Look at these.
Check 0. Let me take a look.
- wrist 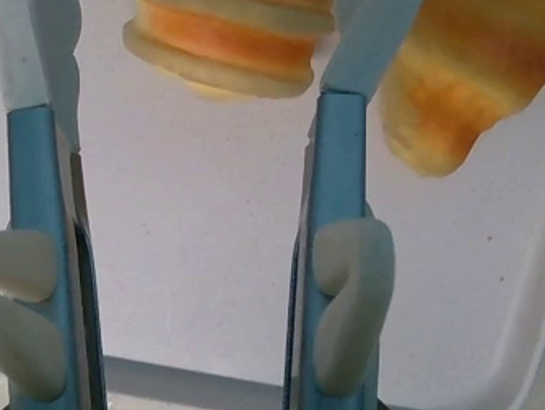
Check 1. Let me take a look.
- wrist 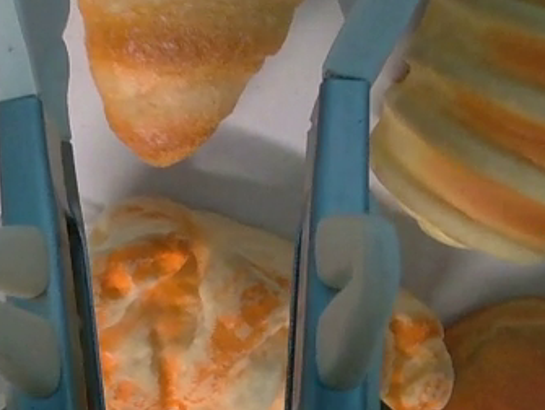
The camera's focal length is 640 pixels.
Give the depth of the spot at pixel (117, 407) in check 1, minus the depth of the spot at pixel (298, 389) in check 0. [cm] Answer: 8.6 centimeters.
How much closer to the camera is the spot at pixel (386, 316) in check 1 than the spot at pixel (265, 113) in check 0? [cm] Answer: 14.5 centimeters.
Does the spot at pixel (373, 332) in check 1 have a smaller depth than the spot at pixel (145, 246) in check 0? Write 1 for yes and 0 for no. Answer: 1
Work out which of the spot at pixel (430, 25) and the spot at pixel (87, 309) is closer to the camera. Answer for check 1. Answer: The spot at pixel (87, 309).
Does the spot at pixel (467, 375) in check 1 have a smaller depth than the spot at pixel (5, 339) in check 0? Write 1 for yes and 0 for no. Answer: 0
